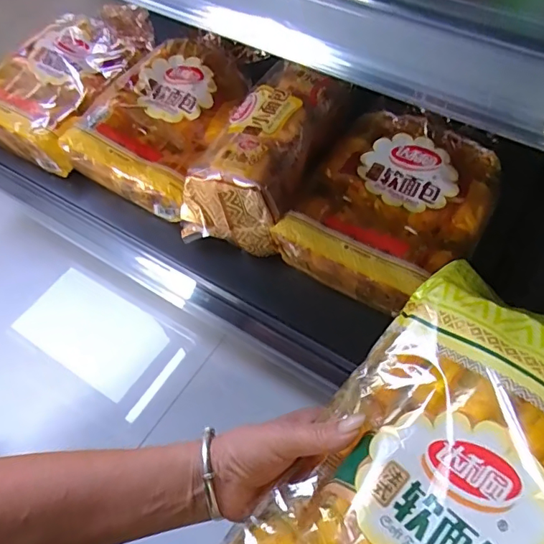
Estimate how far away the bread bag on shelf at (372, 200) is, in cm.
54.3
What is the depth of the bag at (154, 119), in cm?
61.6
